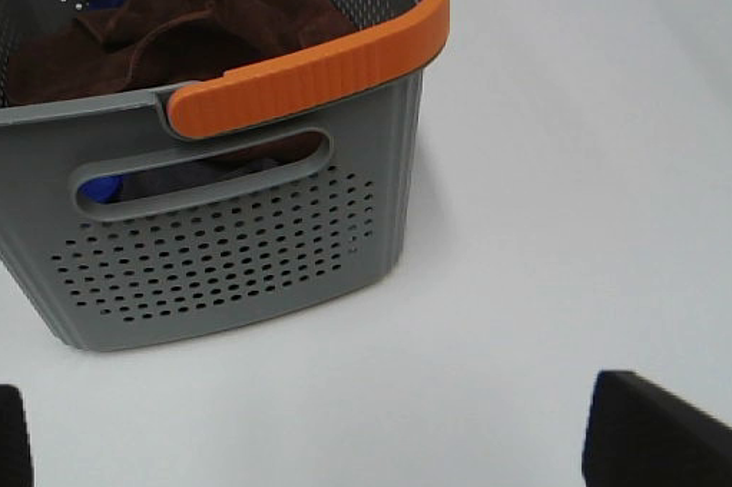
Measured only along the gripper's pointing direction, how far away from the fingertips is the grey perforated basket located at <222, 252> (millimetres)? 252
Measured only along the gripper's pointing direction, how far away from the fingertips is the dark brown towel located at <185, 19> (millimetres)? 374
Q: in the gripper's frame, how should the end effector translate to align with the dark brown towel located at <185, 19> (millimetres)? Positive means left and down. [+70, -45]
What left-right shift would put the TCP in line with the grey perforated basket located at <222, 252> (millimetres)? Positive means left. +40
